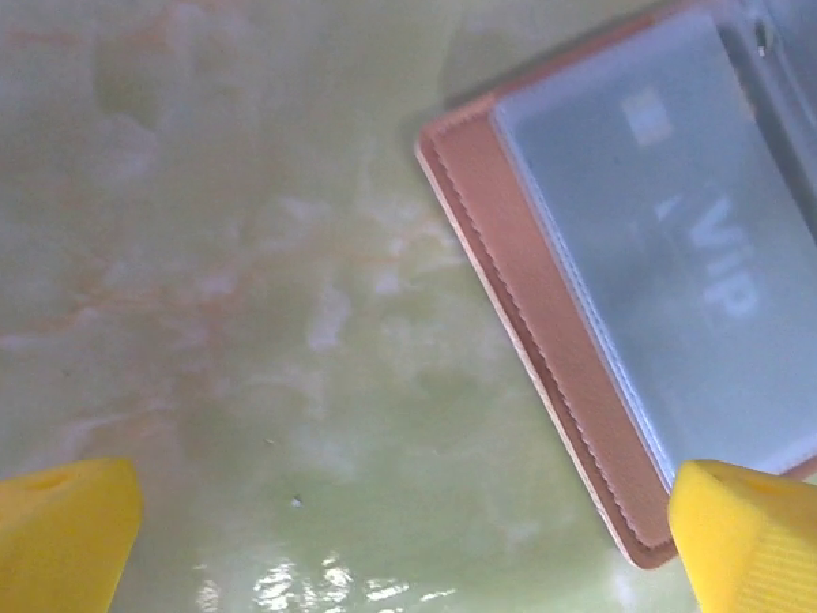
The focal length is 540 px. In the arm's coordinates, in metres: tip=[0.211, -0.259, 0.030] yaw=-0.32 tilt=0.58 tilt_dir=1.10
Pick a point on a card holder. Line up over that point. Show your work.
Card holder: at (670, 273)
Spot straight below the gripper: (395, 430)
Offset right in the picture: about 0.061 m
Offset up in the picture: about 0.035 m
Picture right, in the arm's axes = (cos(yaw), sin(yaw)) = (cos(-0.32), sin(-0.32)) = (0.949, -0.315)
Picture up, in the arm's axes = (-sin(yaw), cos(yaw)) = (0.315, 0.949)
Move = offset right * picture right + offset up * picture up = 0.061 * (0.949, -0.315) + 0.035 * (0.315, 0.949) = (0.069, 0.014) m
Goal = tip + move = (0.211, -0.259) + (0.069, 0.014) = (0.280, -0.245) m
Length of the move = sqrt(0.069^2 + 0.014^2) = 0.070 m
Lined up to begin with (within 0.02 m)? 0.070 >= 0.02, so no
